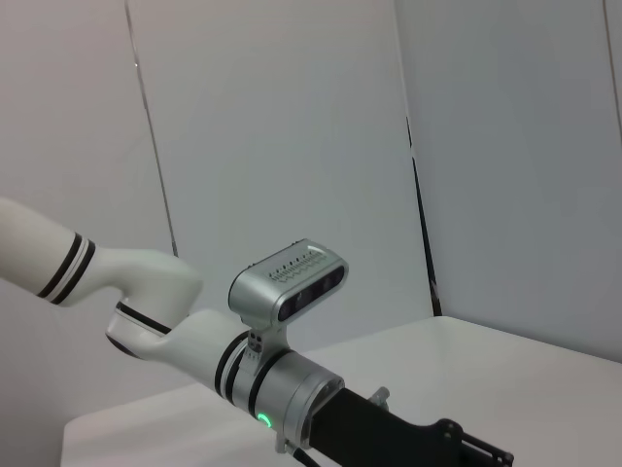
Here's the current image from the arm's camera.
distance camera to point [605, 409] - 0.569 m
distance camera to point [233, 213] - 0.864 m
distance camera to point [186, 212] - 0.838 m
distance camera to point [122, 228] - 0.808 m
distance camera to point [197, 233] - 0.847 m
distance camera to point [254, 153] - 0.869 m
